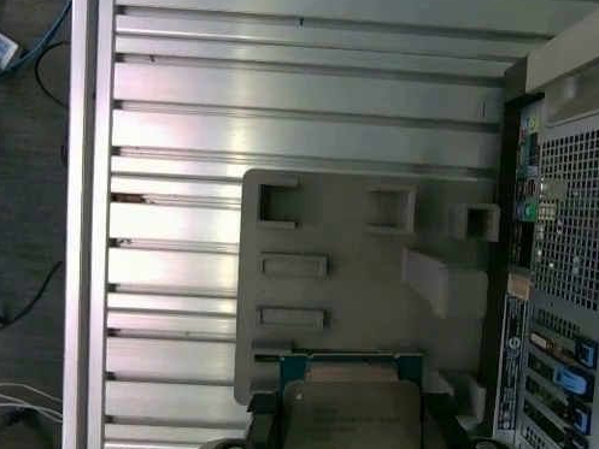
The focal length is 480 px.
Between the surface at (165, 163) and the surface at (521, 83), the one that lies farther from the camera is the surface at (165, 163).
Straight-line distance, the grey tray at (347, 248) to the surface at (295, 29): 19.3 centimetres.
Seen from the camera, the grey tray at (347, 248) lies at a depth of 41.1 centimetres.
From the lens, the slatted table at (299, 78) is about 41.0 centimetres away.
From where the picture was taken, the computer case at (576, 205) is about 30.5 centimetres away.
